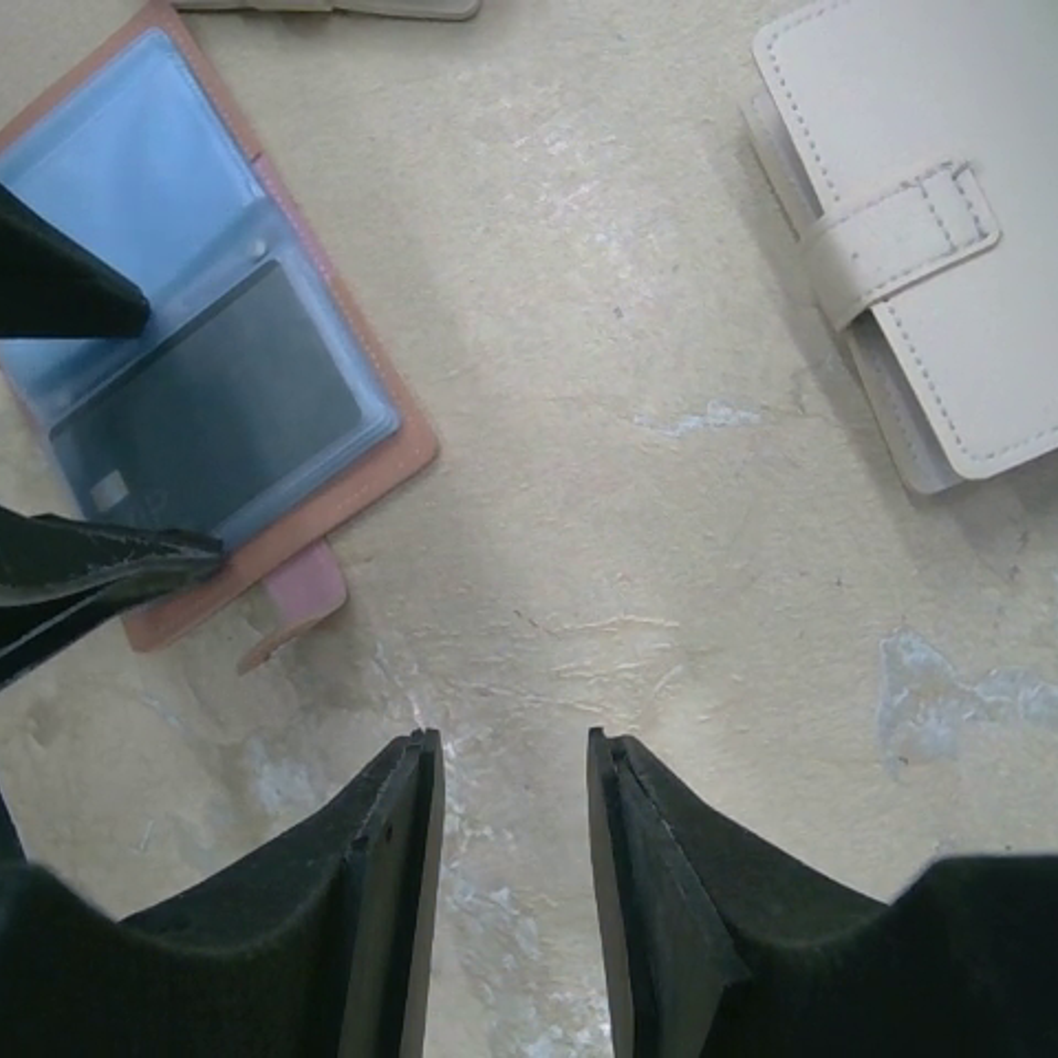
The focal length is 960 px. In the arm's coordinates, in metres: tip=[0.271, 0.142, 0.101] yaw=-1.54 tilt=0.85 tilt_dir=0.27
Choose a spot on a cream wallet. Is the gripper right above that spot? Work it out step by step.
Cream wallet: pixel (1012, 241)
Spot straight below the gripper: (612, 717)
Error right in the picture ≈ 0.088 m
Error up in the picture ≈ 0.097 m
Picture right, in the arm's axes = (cos(yaw), sin(yaw)) = (cos(-1.54), sin(-1.54)) = (0.031, -1.000)
Picture up, in the arm's axes = (-sin(yaw), cos(yaw)) = (1.000, 0.031)
Move = error right × picture right + error up × picture up = 0.088 × (0.031, -1.000) + 0.097 × (1.000, 0.031) = (0.100, -0.085) m
Goal = tip + move = (0.271, 0.142) + (0.100, -0.085) = (0.371, 0.057) m
Distance to move = √(0.100² + (-0.085)²) = 0.131 m
Lined up (within 0.02 m)? 0.131 ≥ 0.02, so no
